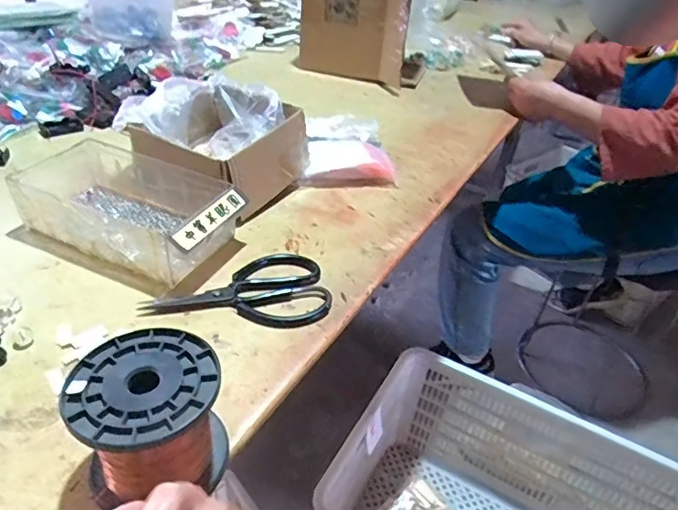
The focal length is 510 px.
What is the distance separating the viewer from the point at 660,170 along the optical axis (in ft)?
3.31

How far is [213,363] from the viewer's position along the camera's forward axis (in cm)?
35.1

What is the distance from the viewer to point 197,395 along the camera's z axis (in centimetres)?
32.6

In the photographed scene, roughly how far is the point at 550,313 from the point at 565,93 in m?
0.97

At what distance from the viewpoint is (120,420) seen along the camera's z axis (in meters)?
0.31

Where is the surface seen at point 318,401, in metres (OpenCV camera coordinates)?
(-0.052, 0.378, 1.310)

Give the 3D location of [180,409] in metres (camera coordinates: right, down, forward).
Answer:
(-0.099, 0.096, 0.317)

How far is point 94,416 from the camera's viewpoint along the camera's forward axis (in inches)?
12.13

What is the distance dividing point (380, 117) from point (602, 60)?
0.74 m

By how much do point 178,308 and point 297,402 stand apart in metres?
0.83

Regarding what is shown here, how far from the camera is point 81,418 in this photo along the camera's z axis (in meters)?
0.31

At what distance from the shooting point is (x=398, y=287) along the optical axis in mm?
1744

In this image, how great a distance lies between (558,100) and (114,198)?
82.3 cm

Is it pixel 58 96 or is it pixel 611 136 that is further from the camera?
pixel 611 136

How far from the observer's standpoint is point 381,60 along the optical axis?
1.08 m

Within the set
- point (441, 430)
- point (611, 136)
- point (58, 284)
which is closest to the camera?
point (58, 284)

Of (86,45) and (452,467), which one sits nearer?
(86,45)

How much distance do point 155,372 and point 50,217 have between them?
1.081 ft

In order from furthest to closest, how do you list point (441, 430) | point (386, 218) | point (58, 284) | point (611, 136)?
point (441, 430)
point (611, 136)
point (386, 218)
point (58, 284)

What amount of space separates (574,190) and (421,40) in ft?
1.90

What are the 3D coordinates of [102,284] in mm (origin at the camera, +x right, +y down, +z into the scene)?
(-246, 31, 529)

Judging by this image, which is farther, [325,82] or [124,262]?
[325,82]

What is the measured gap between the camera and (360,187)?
29.34 inches
